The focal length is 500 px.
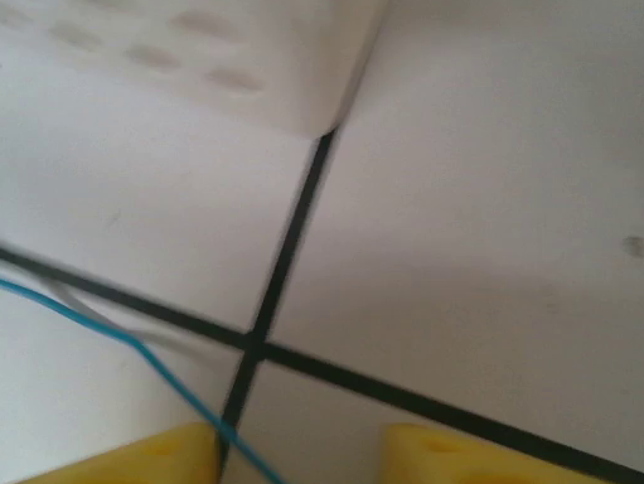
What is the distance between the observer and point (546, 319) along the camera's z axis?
0.095 meters

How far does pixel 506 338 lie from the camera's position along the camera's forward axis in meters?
0.094

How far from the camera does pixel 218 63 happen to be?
0.250 feet

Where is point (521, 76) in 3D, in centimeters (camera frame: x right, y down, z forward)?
(3.9, -3.3, 10.3)

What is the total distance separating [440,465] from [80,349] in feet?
0.233

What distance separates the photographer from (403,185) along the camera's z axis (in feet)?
0.327

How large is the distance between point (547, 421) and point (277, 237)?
0.199 ft

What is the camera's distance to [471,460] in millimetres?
73

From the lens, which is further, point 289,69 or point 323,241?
point 323,241

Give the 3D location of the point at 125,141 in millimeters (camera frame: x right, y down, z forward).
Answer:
(-41, -21, 103)

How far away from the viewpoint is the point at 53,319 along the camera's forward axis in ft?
0.320

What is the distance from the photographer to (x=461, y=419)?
0.302ft

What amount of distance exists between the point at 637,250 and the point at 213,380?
84 millimetres

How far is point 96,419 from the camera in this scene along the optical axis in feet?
0.308

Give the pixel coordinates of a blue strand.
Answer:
[158,359]

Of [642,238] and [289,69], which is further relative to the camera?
[642,238]

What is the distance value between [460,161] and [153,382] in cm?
7.4
